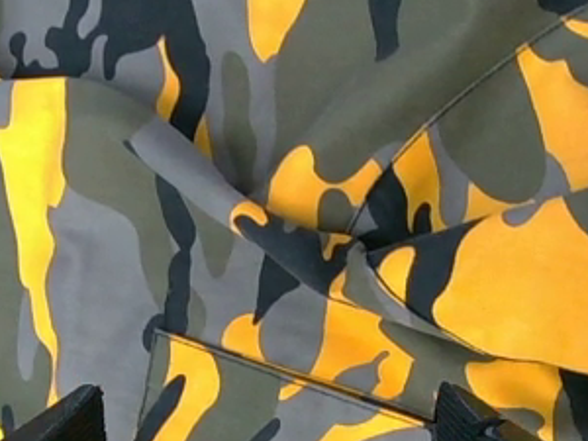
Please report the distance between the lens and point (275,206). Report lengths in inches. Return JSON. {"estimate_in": 12.2}
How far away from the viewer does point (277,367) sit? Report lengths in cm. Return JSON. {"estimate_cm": 32.2}
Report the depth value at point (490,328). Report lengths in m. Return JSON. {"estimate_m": 0.246}
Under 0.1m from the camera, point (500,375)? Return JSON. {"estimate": false}
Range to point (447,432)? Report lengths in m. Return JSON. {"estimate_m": 0.140}
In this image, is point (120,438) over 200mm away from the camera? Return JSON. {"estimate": true}
